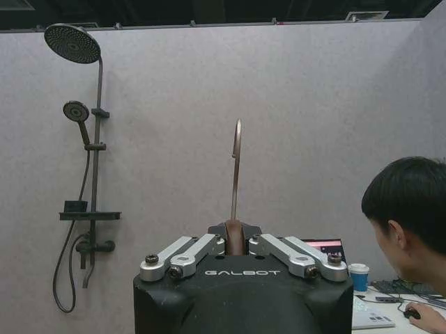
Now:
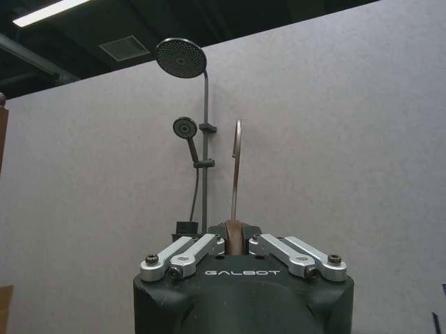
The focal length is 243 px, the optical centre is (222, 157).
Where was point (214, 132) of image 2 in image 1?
[106, 117]
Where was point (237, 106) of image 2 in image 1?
[131, 95]
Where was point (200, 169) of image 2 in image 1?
[91, 151]
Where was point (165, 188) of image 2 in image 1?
[53, 169]
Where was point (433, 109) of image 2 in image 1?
[276, 117]
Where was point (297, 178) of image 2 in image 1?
[178, 163]
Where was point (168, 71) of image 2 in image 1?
[60, 53]
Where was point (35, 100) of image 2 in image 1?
out of view
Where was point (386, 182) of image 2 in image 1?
[242, 169]
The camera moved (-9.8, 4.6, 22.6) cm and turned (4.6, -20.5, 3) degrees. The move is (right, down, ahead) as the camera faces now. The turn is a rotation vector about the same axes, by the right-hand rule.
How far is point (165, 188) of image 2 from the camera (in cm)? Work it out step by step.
Same point in image 1: (53, 169)
Lens distortion: small
With the camera's turn undone = (53, 169) rotated by (-4.6, 20.5, -3) degrees = (160, 191)
Shift in x = 160 − 165 = -5 px, too small to triangulate
Depth by eye ≈ 134.5 cm
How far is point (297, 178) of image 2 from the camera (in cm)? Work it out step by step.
Same point in image 1: (178, 163)
Lens distortion: small
With the camera's turn undone = (178, 163) rotated by (-4.6, 20.5, -3) degrees = (267, 183)
Shift in x = 267 − 297 = -30 px
Pixels from centre = 267 − 222 = 45 px
Depth = (focal length × move right − pixels from centre × move ahead) / shift = (243 × (-9.8) − 45 × 22.6) / (-30) = (-2381.4 − 1017) / (-30) = -3398.4 / (-30) = 113.3 cm
